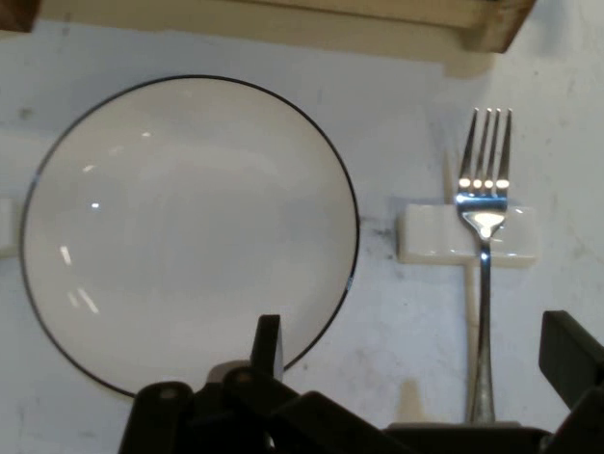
Measured in 3D, the distance from the spot at (78, 307) to the spot at (578, 39) is 13.5 inches.
Measured in 3D, the distance from the spot at (4, 328) to the spot at (543, 108) is 13.6 inches.
The spot at (208, 263) sits 13.3 inches from the camera.
The scene depth at the spot at (78, 307) is 12.6 inches.
The 3D distance between the spot at (590, 41) and the spot at (555, 178) comes to 3.8 inches.
The distance between the camera and the spot at (578, 39) comes out to 14.7 inches.
